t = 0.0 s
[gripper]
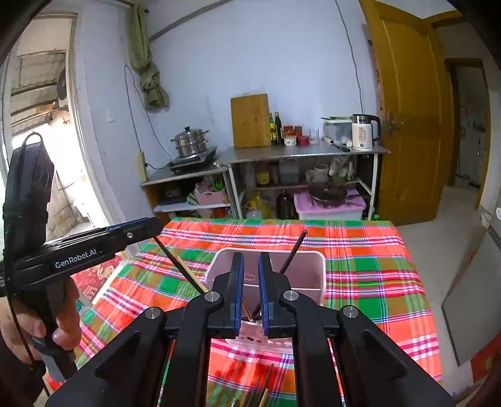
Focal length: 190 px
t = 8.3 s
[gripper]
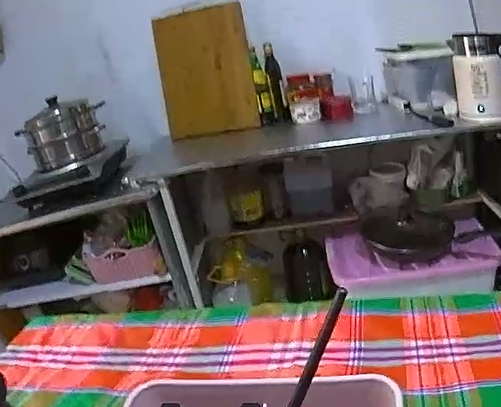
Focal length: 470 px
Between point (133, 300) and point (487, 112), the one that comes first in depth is point (487, 112).
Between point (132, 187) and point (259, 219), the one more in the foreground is point (132, 187).
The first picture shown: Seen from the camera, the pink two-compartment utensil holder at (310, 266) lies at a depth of 0.25 m.
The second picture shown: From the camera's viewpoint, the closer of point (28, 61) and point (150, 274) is point (150, 274).
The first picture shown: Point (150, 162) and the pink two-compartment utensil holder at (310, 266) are 1.60 m apart.
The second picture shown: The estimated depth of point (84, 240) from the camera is 1.41 m.
